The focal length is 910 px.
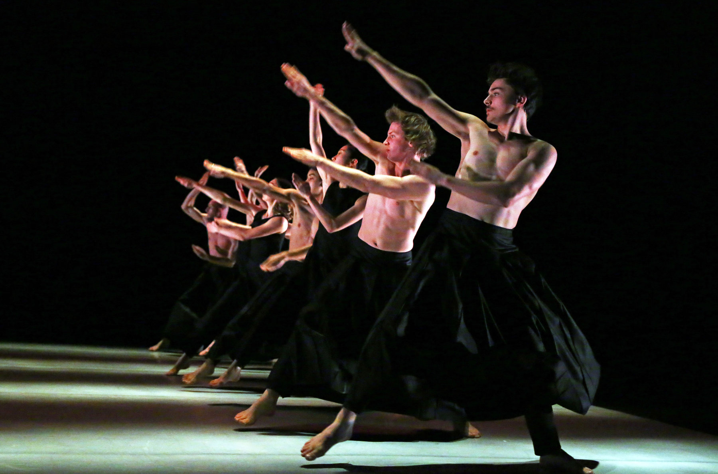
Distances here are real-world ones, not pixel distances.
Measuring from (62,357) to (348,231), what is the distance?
3576 mm

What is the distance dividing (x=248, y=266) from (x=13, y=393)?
7.60 ft

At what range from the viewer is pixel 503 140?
280 cm

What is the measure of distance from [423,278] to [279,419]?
49.7 inches

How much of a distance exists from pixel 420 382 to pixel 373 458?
27 centimetres

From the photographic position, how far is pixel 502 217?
274cm

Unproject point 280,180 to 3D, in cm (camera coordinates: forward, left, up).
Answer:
(518, 45, 32)

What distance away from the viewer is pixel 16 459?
7.88ft

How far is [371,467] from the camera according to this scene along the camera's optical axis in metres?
2.62

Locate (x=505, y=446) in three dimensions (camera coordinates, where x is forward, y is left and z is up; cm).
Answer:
(322, -52, -74)

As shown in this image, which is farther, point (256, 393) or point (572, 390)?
point (256, 393)

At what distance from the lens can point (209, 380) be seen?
5445mm

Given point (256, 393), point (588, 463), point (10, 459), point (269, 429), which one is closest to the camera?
point (10, 459)

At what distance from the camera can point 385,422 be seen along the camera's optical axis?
3828 mm

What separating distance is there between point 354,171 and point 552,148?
629 mm

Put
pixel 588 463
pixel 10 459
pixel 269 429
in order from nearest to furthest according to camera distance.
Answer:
pixel 10 459, pixel 588 463, pixel 269 429

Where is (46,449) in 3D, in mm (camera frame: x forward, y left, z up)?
(2621, 903, -611)

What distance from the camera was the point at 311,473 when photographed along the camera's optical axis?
2.43 metres

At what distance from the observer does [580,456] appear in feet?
9.78

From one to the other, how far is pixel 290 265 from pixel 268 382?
1.28m

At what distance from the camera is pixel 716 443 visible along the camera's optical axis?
11.4 feet

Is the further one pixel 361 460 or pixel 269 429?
pixel 269 429
